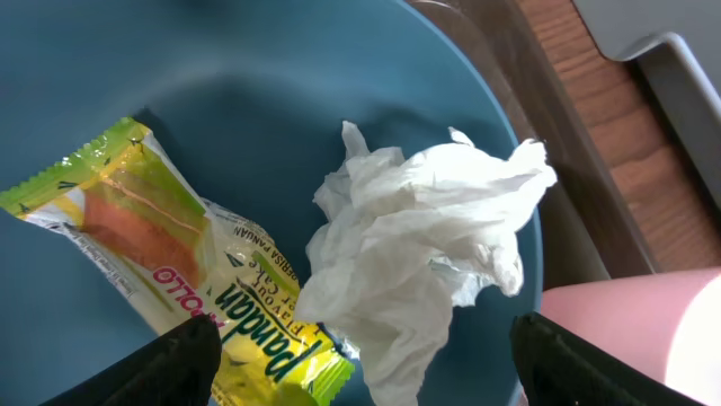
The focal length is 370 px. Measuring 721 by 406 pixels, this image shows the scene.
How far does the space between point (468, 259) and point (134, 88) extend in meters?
0.138

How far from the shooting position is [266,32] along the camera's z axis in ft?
0.465

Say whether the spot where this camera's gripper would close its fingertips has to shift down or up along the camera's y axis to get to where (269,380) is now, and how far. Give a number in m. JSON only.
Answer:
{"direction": "down", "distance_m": 0.029}

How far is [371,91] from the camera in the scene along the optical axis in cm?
14.8

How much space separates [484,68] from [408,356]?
0.153 m

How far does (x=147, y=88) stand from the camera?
143 millimetres

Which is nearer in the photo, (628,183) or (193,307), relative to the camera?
(193,307)

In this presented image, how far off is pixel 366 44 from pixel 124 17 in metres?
0.086

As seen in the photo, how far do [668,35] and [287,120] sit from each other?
18.6 centimetres

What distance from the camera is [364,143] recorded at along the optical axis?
0.506ft

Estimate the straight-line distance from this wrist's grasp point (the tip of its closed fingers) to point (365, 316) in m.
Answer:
0.010

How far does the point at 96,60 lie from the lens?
13.0cm

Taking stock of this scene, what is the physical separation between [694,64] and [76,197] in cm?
26.8

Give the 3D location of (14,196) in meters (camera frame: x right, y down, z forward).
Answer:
(-0.118, -0.002, 0.123)

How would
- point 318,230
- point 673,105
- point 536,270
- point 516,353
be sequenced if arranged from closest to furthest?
1. point 516,353
2. point 536,270
3. point 318,230
4. point 673,105

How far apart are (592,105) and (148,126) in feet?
0.722

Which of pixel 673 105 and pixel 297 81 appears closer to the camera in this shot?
pixel 297 81

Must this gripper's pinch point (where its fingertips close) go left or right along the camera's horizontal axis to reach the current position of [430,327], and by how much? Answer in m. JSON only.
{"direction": "right", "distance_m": 0.020}

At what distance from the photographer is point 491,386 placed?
115mm

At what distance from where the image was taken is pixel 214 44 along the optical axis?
0.467 feet

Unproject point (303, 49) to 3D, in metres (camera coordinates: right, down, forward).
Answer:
(-0.024, -0.061, 0.145)

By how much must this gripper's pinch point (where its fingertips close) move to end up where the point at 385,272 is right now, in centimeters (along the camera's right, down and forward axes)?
(0.7, -1.5, 0.6)

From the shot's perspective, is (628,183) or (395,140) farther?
(628,183)

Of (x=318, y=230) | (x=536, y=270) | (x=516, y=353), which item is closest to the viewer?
(x=516, y=353)

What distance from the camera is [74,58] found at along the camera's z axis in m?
0.126

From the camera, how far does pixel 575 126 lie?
192 mm

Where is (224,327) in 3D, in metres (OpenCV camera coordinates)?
(-0.049, 0.044, 0.129)
